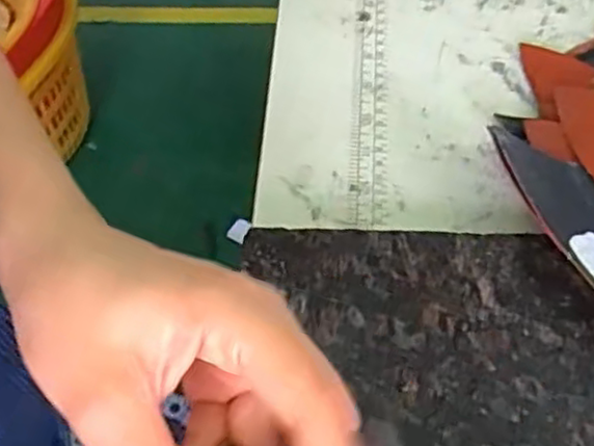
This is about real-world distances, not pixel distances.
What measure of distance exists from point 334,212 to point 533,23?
0.672 feet

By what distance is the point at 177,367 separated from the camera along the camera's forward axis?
0.227 m

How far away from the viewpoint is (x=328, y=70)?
0.458 metres

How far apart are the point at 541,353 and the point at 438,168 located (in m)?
0.133

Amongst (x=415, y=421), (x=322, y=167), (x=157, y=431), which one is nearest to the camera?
(x=157, y=431)

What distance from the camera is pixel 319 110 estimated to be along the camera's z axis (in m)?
0.439

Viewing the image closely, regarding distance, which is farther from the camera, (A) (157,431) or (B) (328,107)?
(B) (328,107)

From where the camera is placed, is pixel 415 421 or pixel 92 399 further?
pixel 415 421

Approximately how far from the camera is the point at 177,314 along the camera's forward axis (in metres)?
0.221

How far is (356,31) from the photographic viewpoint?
1.567 feet

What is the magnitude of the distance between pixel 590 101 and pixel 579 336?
15.3cm

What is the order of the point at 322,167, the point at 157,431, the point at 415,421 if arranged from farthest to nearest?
1. the point at 322,167
2. the point at 415,421
3. the point at 157,431

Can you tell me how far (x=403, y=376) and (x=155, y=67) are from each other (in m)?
1.402

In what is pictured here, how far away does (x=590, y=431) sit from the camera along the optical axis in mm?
309

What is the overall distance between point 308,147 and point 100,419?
239mm

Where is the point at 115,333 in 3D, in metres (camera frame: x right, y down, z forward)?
(-0.055, 0.033, 0.225)

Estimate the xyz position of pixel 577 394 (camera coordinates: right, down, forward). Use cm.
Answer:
(12.8, 7.7, 31.7)

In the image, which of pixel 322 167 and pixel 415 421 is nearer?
pixel 415 421

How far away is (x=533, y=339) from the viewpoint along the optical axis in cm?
33.3

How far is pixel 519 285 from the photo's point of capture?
13.67 inches

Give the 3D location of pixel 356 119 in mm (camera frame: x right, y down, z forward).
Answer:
(39, -66, 439)

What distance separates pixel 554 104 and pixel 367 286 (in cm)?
16.9

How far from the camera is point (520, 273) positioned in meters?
0.351
